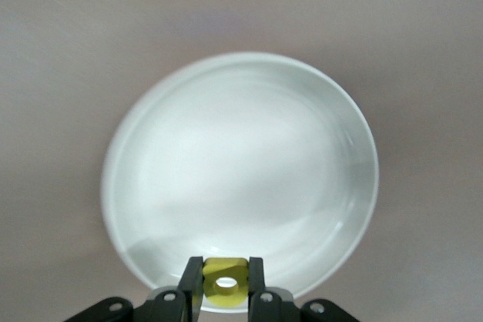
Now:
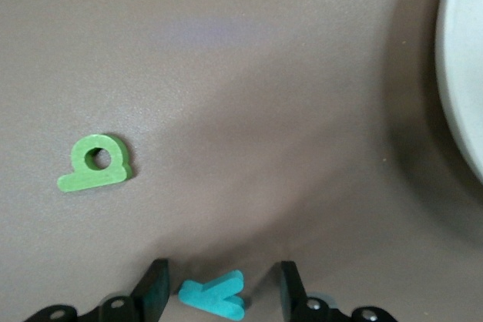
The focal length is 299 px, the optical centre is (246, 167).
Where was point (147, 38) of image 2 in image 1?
out of view
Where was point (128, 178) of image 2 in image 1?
out of view
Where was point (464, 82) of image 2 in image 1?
[141, 196]
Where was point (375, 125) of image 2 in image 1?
[90, 202]
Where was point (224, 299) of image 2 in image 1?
out of view
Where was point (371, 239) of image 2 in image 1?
[78, 269]
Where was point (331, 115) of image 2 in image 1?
[58, 189]
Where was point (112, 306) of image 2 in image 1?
on the gripper
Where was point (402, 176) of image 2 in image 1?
[104, 237]
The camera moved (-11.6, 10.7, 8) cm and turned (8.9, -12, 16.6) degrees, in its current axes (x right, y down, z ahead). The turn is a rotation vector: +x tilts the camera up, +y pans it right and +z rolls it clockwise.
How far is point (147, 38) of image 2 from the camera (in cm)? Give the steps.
Match in image 1: out of view, so can't triangulate
Depth ≈ 14.0 cm
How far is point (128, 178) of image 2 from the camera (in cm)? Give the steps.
Match in image 1: out of view, so can't triangulate
Depth ≈ 14.4 cm
